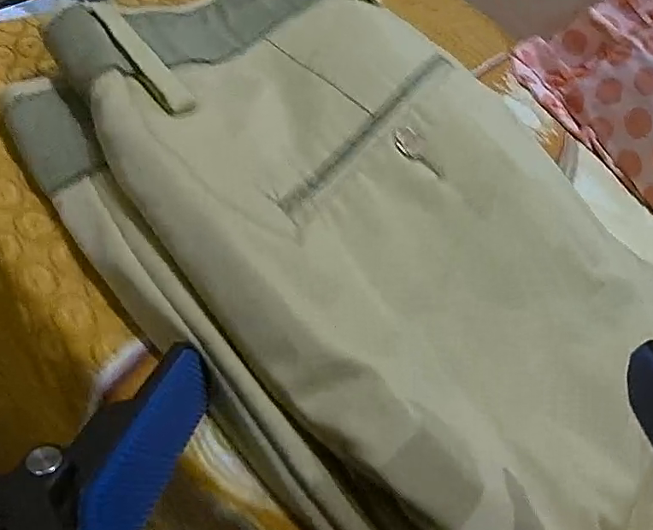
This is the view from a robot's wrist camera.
Prompt: Can you tell me whether pixel (119, 520) or pixel (585, 117) is closer to the camera?
Response: pixel (119, 520)

Prompt: Can you tell me whether pixel (438, 344) or pixel (238, 271) is closer to the camera?
Response: pixel (238, 271)

Prompt: Can you tell me whether pixel (94, 125) or pixel (576, 210) is closer to the camera?
Response: pixel (94, 125)

Prompt: What distance separates pixel (25, 178) from the camera? (Unit: cm)
Response: 12.3

Prompt: Can you estimate how far pixel (119, 520) is from pixel (238, 271)? (Unit: cm)
Response: 5.9

Prompt: Let me check the distance from pixel (25, 178) to pixel (94, 125). (Unit: cm)
Response: 2.5

